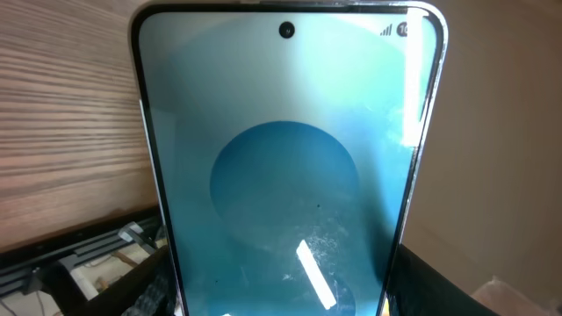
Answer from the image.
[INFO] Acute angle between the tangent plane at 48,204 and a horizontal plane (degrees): 0
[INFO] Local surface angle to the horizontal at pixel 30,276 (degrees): 6
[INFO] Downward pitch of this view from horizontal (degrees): 17
